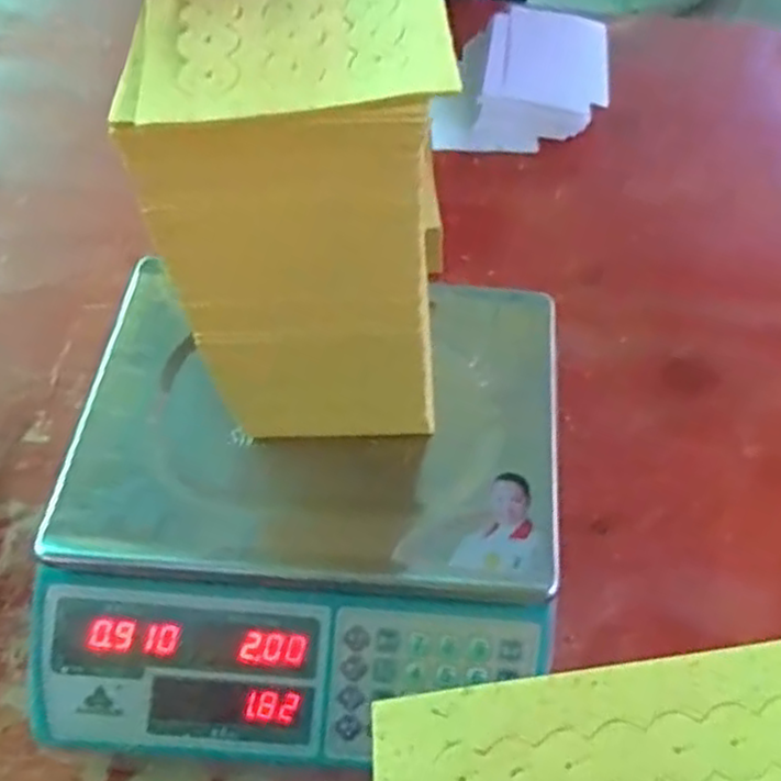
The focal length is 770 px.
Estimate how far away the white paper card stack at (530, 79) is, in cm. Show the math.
Edges: (433, 103), (608, 103)
Physical size ≈ 18.7 cm
Size in pixels = 608 - 433 = 175 px
Distance from the camera = focal length * physical size / size in pixels = 770 * 18.7 / 175 = 82.3 cm
